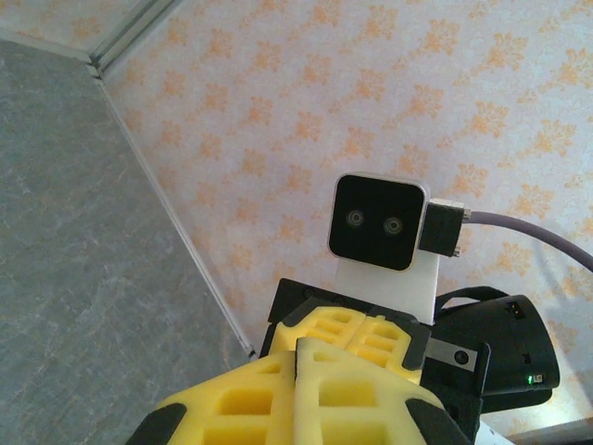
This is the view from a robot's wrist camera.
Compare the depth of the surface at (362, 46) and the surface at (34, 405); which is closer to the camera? surface at (34, 405)
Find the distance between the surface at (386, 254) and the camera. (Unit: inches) 6.7
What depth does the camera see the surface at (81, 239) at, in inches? 19.1
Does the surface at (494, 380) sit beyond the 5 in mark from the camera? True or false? True
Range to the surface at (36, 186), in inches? 18.4
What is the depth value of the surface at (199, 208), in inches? 29.1
